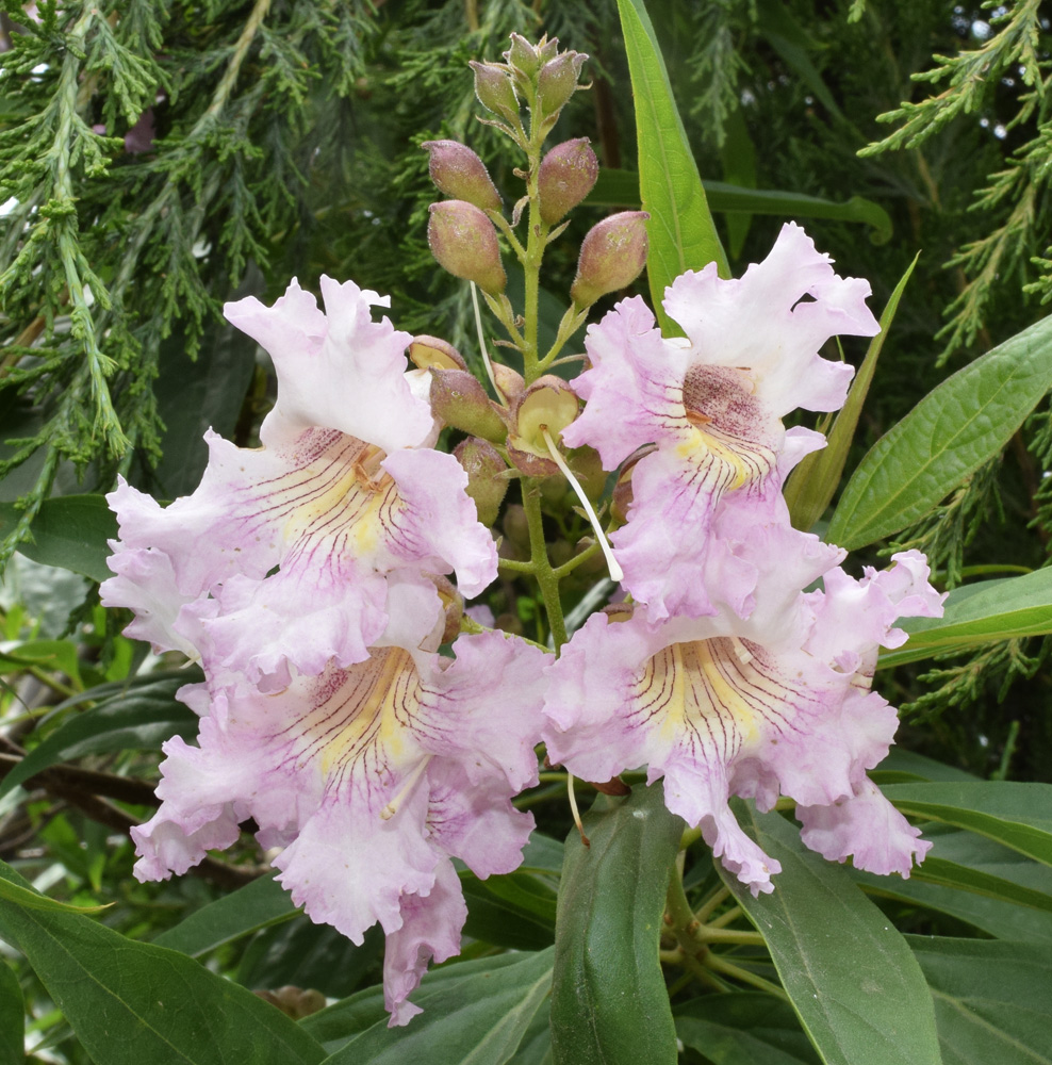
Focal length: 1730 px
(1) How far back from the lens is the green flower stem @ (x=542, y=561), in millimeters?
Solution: Somewhere near 230 mm.
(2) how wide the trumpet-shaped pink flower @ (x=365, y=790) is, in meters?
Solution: Close to 0.050 m.
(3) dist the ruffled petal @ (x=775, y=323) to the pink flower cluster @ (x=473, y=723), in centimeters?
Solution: roughly 6.1 cm
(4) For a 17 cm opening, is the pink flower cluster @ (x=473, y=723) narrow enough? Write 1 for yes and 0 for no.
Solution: 1
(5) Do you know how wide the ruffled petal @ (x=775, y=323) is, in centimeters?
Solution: Something like 2.6 cm.
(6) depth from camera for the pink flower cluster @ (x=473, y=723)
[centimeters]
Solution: That's 21.0 cm.
